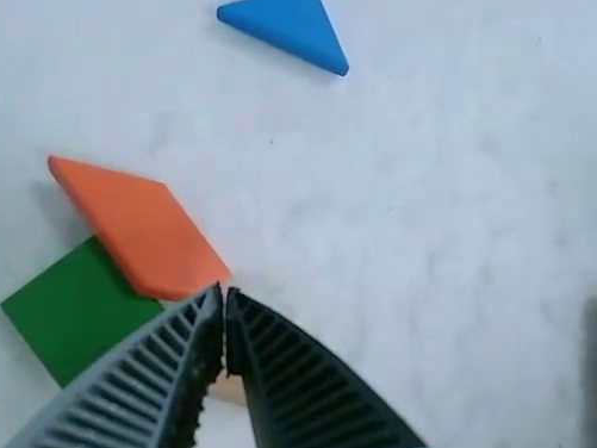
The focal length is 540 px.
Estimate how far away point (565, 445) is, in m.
0.167
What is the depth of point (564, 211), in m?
0.179
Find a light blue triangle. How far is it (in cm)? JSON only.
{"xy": [290, 25], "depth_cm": 17.3}
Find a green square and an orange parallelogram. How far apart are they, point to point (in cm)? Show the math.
Green square: at (73, 310), depth ≈ 15.2 cm
Orange parallelogram: at (137, 225), depth ≈ 15.3 cm
Gap across the image ≈ 3.0 cm
Depth gap = 15.3 − 15.2 = 0.1 cm
Straight-line distance = √(gap across the image² + depth gap²) = √(3.0² + 0.1²) = 3.0 cm
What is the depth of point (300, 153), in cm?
17.4
